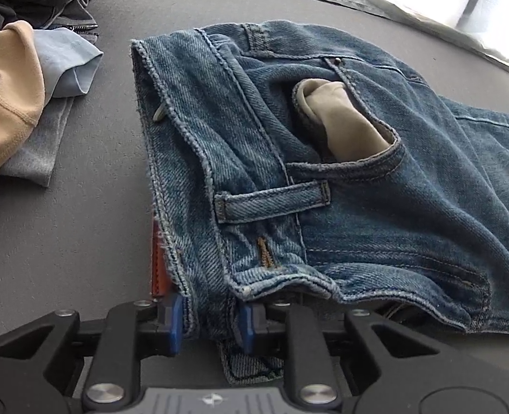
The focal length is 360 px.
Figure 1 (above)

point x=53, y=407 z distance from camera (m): 0.05
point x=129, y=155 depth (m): 0.23
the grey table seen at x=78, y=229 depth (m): 0.19
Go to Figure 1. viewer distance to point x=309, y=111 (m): 0.17
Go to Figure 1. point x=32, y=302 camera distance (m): 0.16
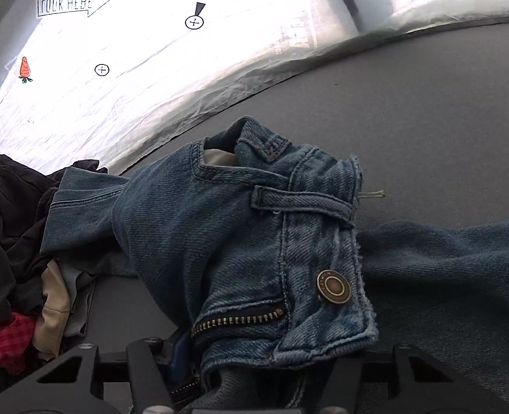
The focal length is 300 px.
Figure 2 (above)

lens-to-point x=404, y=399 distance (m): 0.06
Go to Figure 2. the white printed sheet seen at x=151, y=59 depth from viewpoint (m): 0.45
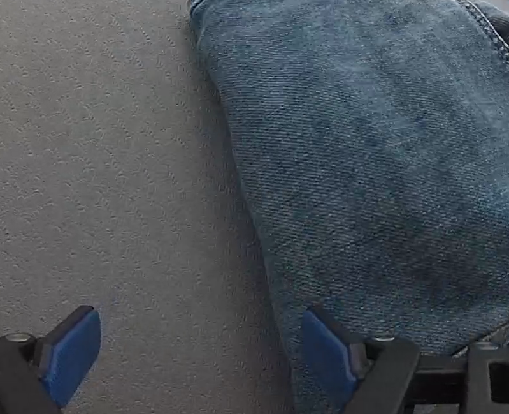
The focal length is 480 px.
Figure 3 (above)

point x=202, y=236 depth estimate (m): 0.21
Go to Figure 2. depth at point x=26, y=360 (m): 0.29
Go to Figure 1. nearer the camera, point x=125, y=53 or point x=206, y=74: point x=206, y=74
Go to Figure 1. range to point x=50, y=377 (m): 0.06
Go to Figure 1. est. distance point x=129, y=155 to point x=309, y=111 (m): 0.13
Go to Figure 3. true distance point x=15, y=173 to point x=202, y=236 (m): 0.09
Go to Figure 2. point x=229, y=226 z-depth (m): 0.13
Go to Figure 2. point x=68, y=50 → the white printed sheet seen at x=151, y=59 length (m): 0.16
